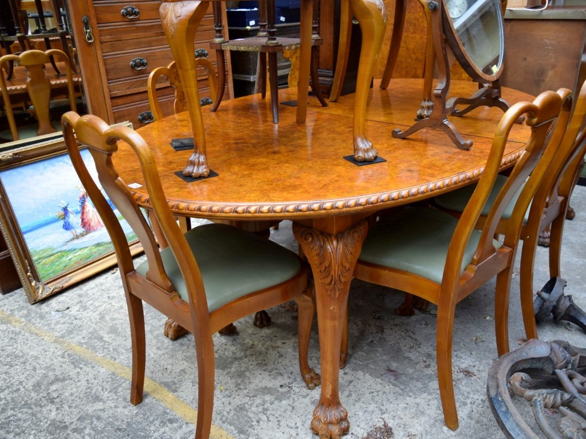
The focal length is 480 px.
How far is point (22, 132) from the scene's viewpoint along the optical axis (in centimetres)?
249

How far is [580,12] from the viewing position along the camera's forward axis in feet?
8.89

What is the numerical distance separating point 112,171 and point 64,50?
1766mm

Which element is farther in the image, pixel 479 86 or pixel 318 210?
pixel 479 86

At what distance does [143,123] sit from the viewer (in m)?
3.14

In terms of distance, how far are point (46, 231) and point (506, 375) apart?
7.51ft

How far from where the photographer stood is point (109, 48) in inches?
110

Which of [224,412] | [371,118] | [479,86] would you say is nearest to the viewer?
[224,412]

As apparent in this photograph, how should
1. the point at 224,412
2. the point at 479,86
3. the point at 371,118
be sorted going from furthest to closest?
1. the point at 479,86
2. the point at 371,118
3. the point at 224,412

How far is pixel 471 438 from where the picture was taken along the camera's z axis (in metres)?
1.62

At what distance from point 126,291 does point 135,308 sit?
2.9 inches

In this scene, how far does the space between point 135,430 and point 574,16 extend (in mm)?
3045

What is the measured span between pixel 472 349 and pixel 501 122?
45.9 inches

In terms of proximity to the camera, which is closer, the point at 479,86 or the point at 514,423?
the point at 514,423

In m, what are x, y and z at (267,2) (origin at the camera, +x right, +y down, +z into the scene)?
(-0.12, -1.01, 2.22)

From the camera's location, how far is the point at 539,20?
2.89 meters

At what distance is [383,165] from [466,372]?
942 millimetres

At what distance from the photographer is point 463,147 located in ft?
5.59

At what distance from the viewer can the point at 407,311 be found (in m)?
2.28

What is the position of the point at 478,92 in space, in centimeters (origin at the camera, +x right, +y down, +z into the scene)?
(78, -53, 203)

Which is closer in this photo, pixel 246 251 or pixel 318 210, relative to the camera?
pixel 318 210

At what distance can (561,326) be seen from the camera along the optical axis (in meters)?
2.21

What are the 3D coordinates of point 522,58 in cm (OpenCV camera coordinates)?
(143, -101, 301)
